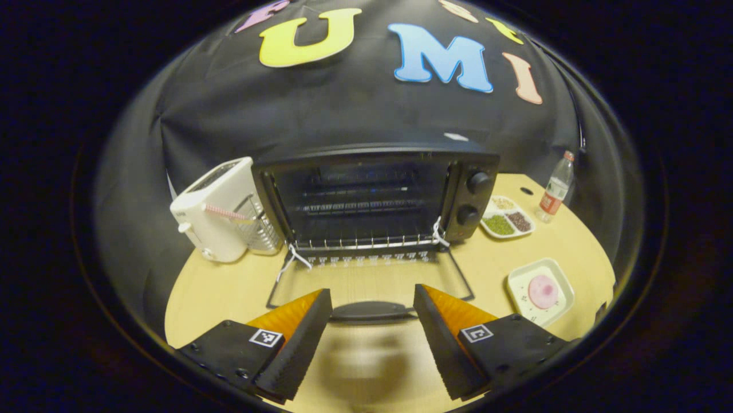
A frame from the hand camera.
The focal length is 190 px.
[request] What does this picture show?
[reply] A wide-angle view shows a gripper in front of an open black toaster oven on a light wooden table, with a white appliance, a bottle and dishes around it and colorful letters on a dark backdrop.
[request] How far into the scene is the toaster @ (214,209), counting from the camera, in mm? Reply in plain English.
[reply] The toaster @ (214,209) has a depth from the camera of 230mm.
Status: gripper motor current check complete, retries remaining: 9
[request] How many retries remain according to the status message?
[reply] There are 9 retries remaining.
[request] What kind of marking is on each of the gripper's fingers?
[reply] A black-and-white square marker
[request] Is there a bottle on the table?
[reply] Yes, there is.
